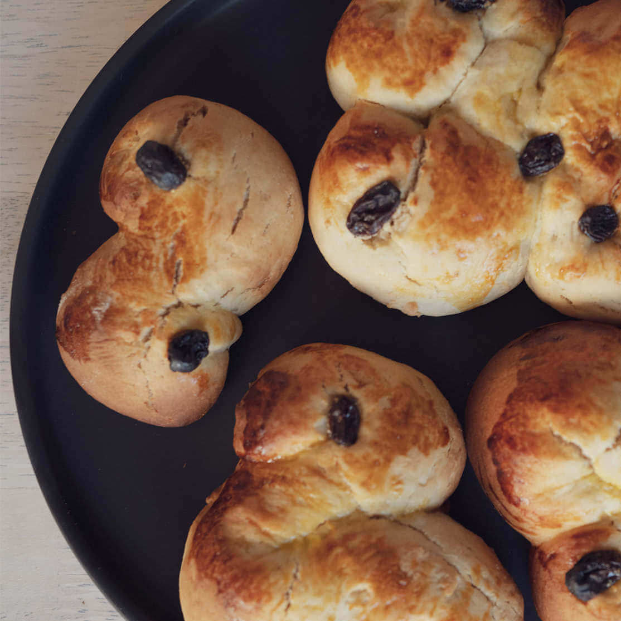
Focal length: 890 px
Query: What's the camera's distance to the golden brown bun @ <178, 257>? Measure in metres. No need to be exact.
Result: I'd say 0.26 metres.
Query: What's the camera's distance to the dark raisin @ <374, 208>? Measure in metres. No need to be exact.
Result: I'd say 0.25 metres.
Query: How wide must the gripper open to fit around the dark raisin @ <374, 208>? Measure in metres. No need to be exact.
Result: Probably around 0.01 metres.
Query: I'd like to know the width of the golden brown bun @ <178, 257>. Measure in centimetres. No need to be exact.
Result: Somewhere near 5 centimetres.
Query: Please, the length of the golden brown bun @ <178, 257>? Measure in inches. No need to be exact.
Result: Probably 4 inches.
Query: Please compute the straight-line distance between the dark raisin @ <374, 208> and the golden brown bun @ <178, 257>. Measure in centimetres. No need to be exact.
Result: About 6 centimetres.
